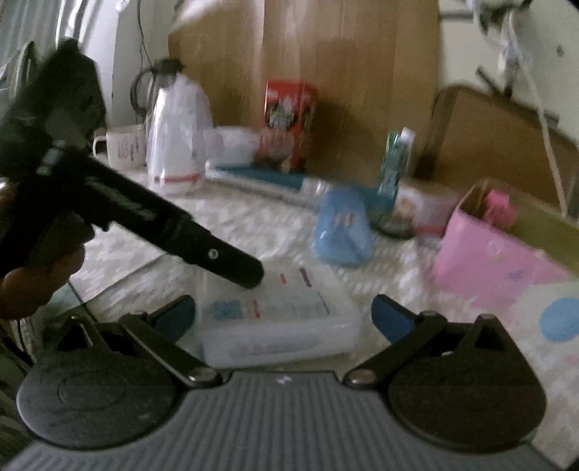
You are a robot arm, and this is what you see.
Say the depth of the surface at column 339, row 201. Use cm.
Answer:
30.4cm
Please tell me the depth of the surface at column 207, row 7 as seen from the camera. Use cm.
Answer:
53.9cm
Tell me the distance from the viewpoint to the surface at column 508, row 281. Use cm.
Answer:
16.5cm
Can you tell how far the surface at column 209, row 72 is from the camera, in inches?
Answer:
24.8in
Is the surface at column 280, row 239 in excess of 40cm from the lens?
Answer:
no
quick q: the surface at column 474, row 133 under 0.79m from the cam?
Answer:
yes
